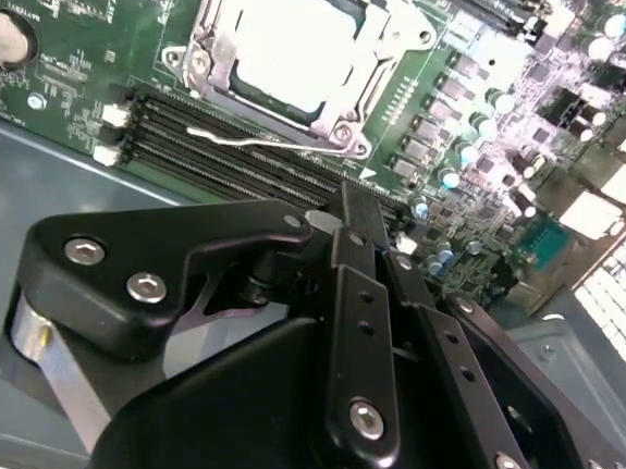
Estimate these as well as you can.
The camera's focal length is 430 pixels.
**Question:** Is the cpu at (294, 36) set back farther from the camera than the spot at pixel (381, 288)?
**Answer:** yes

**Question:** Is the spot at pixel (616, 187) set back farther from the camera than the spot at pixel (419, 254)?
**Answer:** no

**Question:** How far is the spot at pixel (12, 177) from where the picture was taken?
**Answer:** 7 inches

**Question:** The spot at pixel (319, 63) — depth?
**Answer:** 7 inches

